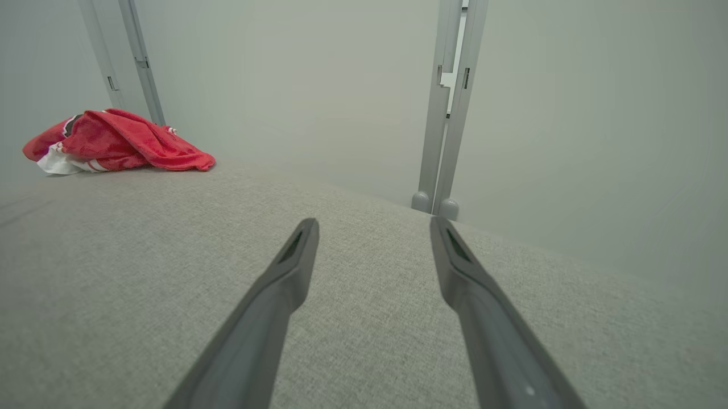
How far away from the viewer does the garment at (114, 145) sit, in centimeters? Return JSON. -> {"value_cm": 36.2}
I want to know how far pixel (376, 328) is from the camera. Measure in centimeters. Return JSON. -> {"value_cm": 16.0}
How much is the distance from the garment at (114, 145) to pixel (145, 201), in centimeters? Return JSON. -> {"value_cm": 14.3}
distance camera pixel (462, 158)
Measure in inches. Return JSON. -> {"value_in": 22.4}
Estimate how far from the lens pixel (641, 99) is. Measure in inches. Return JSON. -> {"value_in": 15.8}
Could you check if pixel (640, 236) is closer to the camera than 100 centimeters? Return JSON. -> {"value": true}
